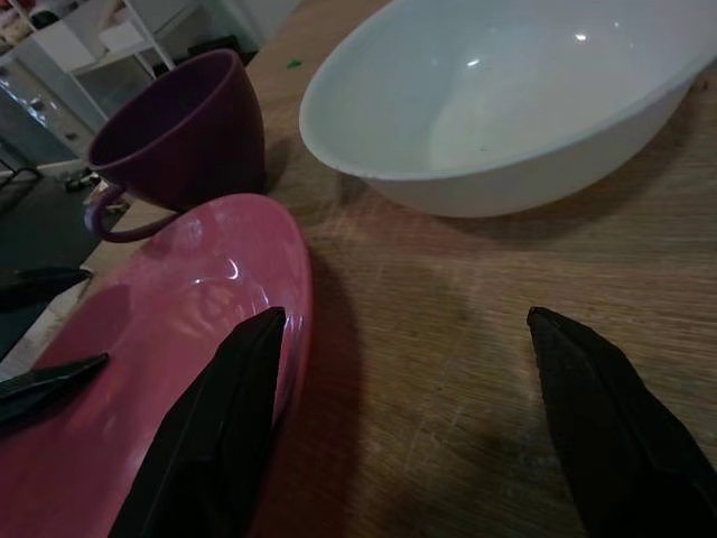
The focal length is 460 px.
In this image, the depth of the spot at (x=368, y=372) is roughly 13.7 cm.
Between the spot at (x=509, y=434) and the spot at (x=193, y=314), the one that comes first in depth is the spot at (x=509, y=434).
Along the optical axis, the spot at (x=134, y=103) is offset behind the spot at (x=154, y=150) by 6.8 cm.
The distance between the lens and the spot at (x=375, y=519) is 10.9 cm.
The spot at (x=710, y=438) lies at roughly 9.3 cm from the camera.
